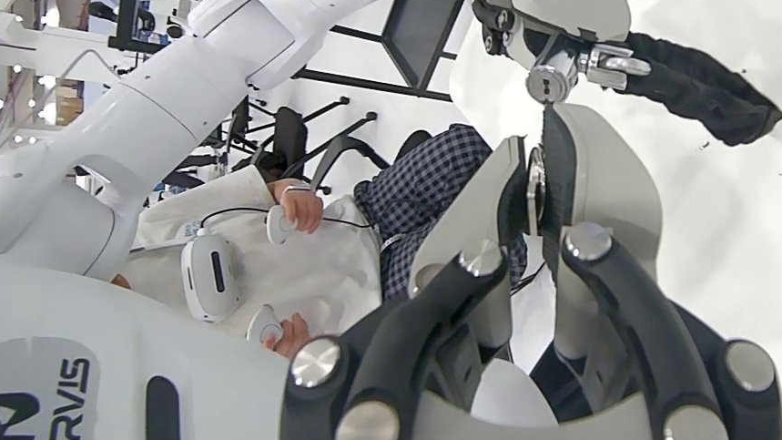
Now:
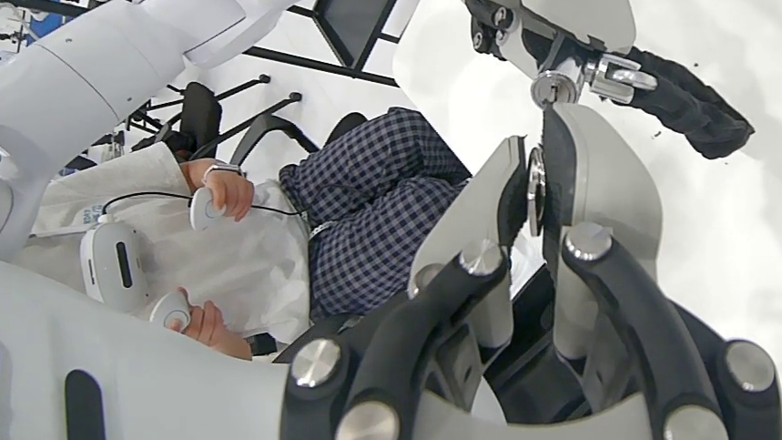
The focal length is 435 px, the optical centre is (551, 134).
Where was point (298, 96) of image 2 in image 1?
[373, 115]
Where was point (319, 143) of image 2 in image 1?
[390, 160]
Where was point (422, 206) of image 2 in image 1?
hidden
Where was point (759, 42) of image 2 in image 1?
out of view
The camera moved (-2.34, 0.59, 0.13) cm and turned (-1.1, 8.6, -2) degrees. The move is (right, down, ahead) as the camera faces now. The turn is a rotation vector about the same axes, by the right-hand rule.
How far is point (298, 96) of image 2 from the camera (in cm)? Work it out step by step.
Same point in image 1: (373, 115)
Lens distortion: small
Corrected for the turn = (373, 115) rotated by (1.1, -8.6, 2) degrees = (292, 97)
Shift in x = 292 - 298 = -6 px, too small to triangulate
Estimated depth ~ 219.7 cm
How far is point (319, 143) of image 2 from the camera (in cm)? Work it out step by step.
Same point in image 1: (390, 160)
Lens distortion: small
Corrected for the turn = (390, 160) rotated by (1.1, -8.6, 2) degrees = (310, 146)
Shift in x = 310 - 319 = -9 px, too small to triangulate
Estimated depth ~ 206.5 cm
